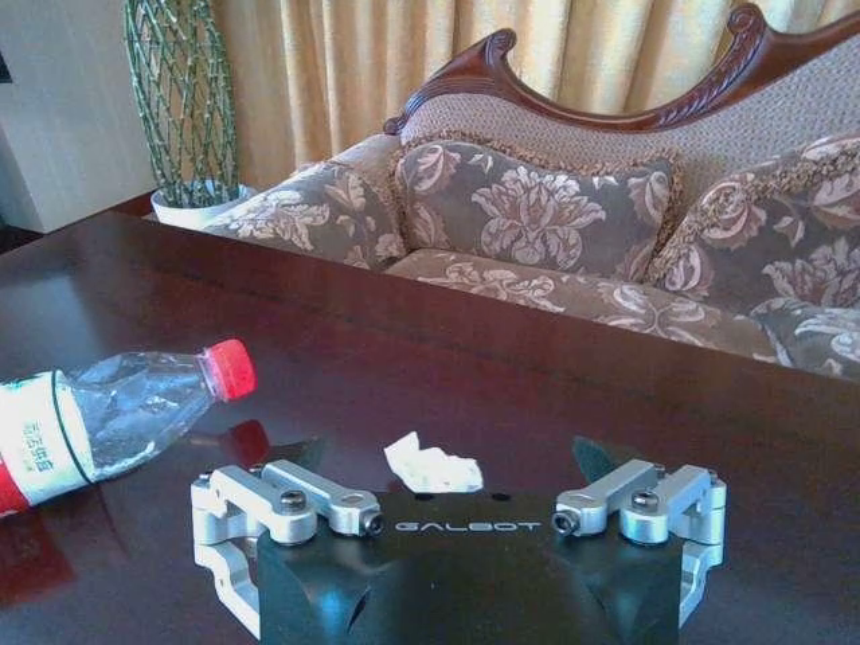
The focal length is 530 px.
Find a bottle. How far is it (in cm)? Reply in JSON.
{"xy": [82, 426], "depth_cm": 24.1}
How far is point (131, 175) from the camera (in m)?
2.51
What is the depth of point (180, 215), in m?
1.79
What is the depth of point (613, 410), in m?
0.32
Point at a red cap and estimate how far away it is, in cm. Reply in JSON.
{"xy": [234, 375], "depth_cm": 29.0}
